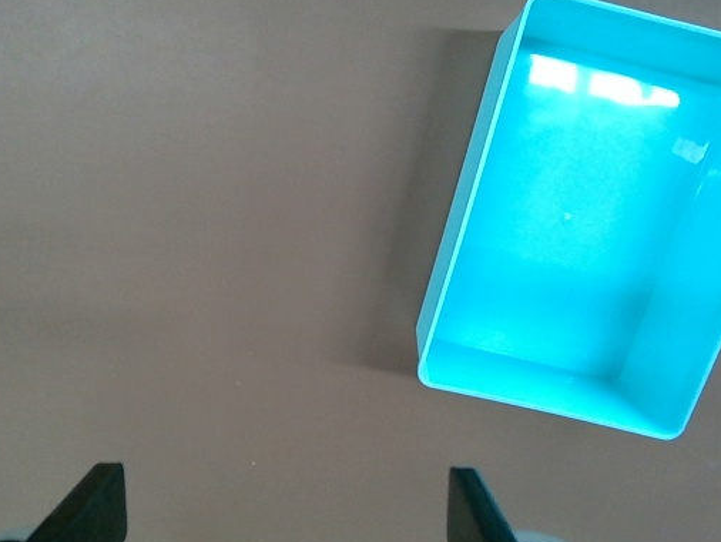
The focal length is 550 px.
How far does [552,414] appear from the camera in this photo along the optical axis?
59.7cm

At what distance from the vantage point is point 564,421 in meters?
0.599

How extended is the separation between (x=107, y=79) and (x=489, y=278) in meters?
0.414

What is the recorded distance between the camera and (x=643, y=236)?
0.551 m

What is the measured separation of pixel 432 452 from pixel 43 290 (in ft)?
1.465

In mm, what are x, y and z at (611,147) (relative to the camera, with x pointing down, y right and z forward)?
(-116, 235, 531)

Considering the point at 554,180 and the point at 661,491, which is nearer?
the point at 554,180

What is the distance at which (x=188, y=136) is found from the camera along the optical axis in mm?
518

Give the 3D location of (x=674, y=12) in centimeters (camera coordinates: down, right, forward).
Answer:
(-23.0, 27.9, 50.7)

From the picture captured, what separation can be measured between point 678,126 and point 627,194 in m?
0.075

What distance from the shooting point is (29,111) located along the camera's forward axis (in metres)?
0.508

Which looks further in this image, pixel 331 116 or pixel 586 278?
pixel 586 278

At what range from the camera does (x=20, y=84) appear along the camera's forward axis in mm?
502

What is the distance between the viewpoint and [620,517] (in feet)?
2.064

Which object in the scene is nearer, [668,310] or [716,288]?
[716,288]

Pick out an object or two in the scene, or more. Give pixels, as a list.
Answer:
- bin (459, 261)

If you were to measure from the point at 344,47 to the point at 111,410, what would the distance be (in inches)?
17.50

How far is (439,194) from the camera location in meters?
0.538
